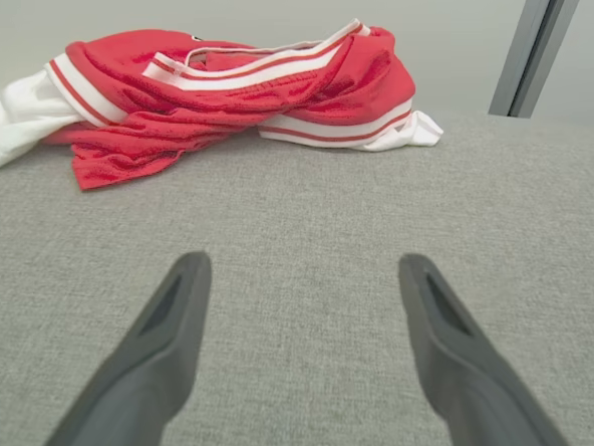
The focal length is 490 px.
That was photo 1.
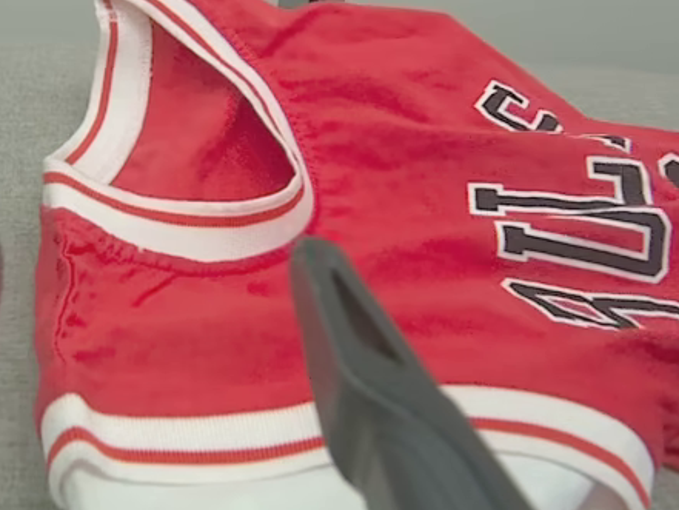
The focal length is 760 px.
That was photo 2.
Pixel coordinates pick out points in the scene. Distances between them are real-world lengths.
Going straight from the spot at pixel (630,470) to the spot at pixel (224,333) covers 9.9 centimeters.
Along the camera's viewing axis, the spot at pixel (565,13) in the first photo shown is 62.2 centimeters out.
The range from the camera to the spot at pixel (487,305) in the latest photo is 23.4 centimeters.
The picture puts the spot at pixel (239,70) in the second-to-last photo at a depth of 31.8 centimeters.
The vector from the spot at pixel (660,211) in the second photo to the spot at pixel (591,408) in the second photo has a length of 10.7 centimeters.
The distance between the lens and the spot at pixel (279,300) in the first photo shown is 21.9 centimeters.
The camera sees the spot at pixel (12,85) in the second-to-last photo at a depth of 33.4 centimeters.
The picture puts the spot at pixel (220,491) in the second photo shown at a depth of 17.2 centimeters.
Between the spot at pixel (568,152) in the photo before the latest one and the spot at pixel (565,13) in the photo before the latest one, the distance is 38.0 centimeters.
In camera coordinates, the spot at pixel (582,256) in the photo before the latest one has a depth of 24.9 centimeters.
